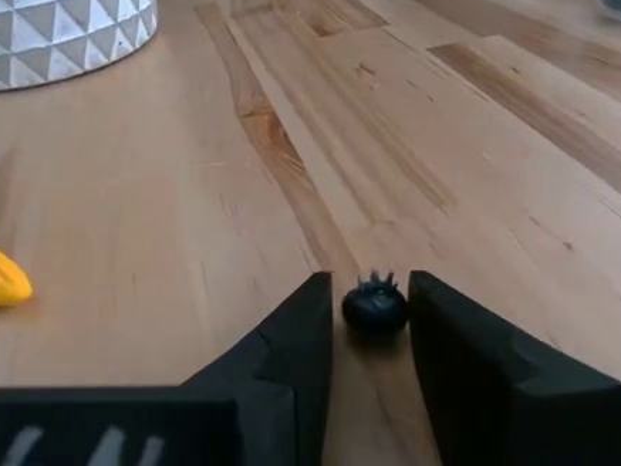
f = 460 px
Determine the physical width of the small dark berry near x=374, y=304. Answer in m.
It measures about 0.014 m.

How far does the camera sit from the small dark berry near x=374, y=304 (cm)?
Roughly 10.1 cm from the viewpoint.

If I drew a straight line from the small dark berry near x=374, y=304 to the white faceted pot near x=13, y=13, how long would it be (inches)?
approx 8.2 in

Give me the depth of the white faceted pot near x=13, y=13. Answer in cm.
About 19.9 cm.

